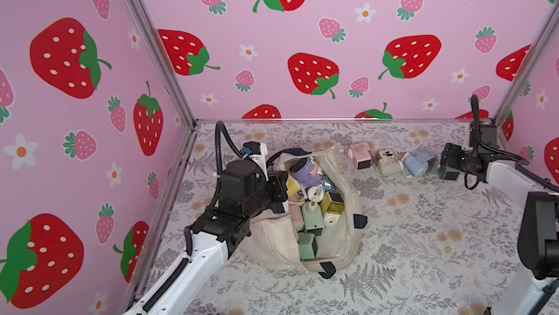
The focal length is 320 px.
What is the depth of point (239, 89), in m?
1.164
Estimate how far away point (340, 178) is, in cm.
85.3
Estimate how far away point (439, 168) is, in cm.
106.5
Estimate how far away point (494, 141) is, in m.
0.776
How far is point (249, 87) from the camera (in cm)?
115.8
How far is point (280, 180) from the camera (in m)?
0.707
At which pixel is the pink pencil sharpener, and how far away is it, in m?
(361, 151), 1.076 m
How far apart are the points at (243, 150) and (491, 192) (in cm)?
80.1
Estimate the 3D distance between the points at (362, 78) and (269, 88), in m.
0.337
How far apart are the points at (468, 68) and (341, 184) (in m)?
0.626
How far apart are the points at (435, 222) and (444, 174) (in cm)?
16.4
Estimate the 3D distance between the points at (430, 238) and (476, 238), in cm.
13.2
